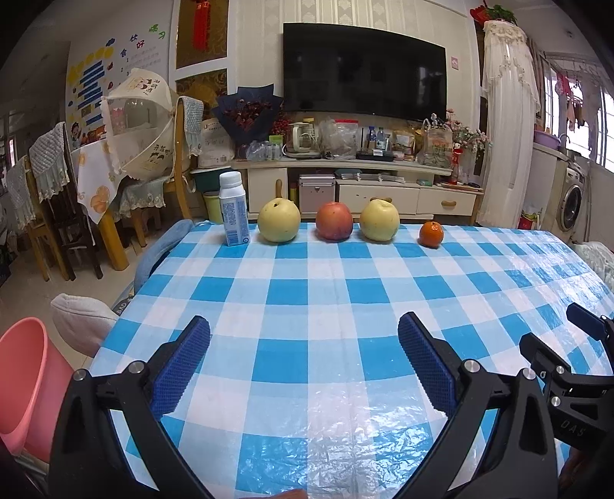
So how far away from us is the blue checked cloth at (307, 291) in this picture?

0.324 metres.

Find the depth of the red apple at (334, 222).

0.422 metres.

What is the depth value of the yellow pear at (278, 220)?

0.415 metres.

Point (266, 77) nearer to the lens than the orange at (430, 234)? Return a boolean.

False

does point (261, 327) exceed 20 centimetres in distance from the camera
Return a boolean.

True

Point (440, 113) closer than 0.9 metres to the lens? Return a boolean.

False

